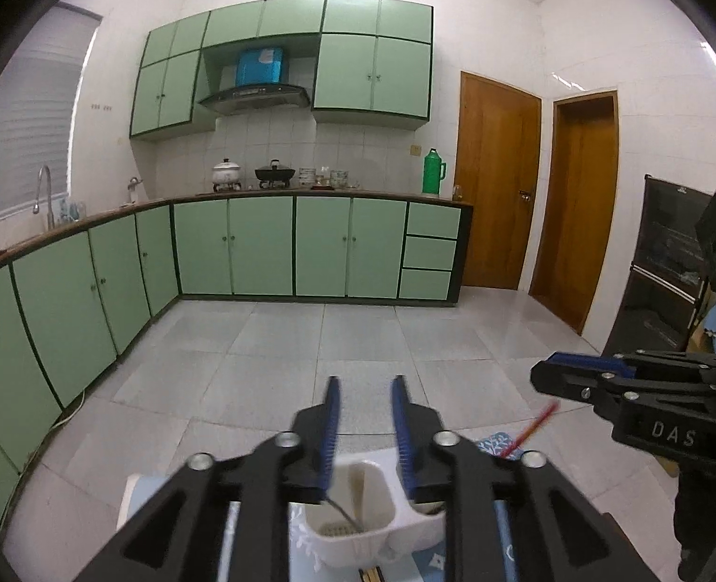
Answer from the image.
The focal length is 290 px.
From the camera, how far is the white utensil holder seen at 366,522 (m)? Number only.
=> 0.188
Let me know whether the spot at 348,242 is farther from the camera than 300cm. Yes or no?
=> no
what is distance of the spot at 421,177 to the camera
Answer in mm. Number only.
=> 2243
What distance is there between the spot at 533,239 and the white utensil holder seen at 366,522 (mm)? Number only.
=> 2909
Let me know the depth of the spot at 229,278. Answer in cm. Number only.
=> 193.0
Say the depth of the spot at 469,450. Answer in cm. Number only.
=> 7.1
